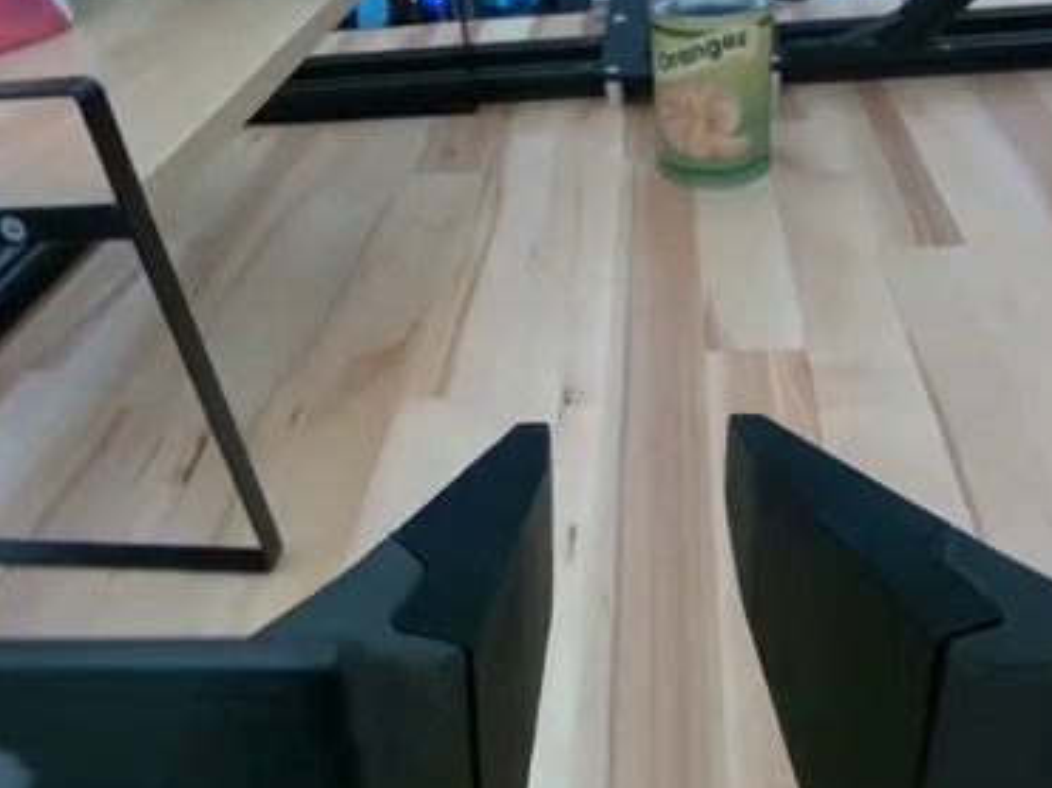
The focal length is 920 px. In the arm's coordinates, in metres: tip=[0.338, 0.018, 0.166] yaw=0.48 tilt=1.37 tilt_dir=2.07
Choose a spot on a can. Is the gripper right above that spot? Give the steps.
Can: pixel (707, 15)
Going straight down, the gripper lands: below the image
Gap right in the image ~ 0.065 m
Gap up in the image ~ 0.410 m
Image right, in the arm's axes = (cos(yaw), sin(yaw)) = (cos(0.48), sin(0.48)) = (0.887, 0.462)
Image up, in the arm's axes = (-sin(yaw), cos(yaw)) = (-0.462, 0.887)
Move = gap right * image right + gap up * image up = 0.065 * (0.887, 0.462) + 0.410 * (-0.462, 0.887) = (-0.132, 0.394) m
New position = tip + move = (0.338, 0.018) + (-0.132, 0.394) = (0.206, 0.412) m
Distance to move = sqrt((-0.132)**2 + 0.394**2) = 0.416 m
Lined up (within 0.02 m)? 0.416 >= 0.02, so no
